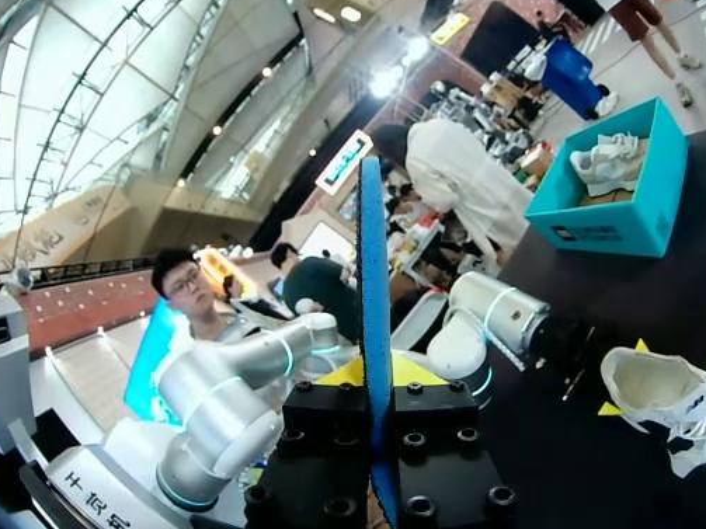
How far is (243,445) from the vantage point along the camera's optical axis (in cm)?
31.1

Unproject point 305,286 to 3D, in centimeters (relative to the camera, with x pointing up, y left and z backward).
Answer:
(-16.0, 33.9, -207.8)

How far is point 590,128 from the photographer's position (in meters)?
0.505

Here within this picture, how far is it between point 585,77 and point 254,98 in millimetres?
5839

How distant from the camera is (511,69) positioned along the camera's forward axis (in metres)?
4.462

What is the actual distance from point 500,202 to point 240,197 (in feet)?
22.020

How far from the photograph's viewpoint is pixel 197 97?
161.97 inches

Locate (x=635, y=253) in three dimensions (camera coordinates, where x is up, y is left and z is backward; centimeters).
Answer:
(1.0, -51.8, -36.1)

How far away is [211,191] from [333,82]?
12.246 feet

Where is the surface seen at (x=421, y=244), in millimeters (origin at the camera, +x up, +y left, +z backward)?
(174, -615, -2597)

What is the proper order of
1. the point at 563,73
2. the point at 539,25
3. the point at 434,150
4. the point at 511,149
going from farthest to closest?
the point at 539,25
the point at 511,149
the point at 563,73
the point at 434,150

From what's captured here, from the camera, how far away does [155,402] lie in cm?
126.7

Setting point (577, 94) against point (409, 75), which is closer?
point (577, 94)

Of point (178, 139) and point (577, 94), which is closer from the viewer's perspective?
point (577, 94)

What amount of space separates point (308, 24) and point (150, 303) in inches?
245.18

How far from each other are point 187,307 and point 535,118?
18.097ft

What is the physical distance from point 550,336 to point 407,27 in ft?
23.411

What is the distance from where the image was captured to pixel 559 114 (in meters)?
3.018

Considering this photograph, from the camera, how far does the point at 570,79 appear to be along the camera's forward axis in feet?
6.157

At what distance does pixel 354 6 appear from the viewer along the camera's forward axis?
472.6cm

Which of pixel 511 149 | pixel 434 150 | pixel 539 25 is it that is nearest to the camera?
pixel 434 150

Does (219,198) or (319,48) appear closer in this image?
(319,48)

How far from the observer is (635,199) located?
0.933 feet
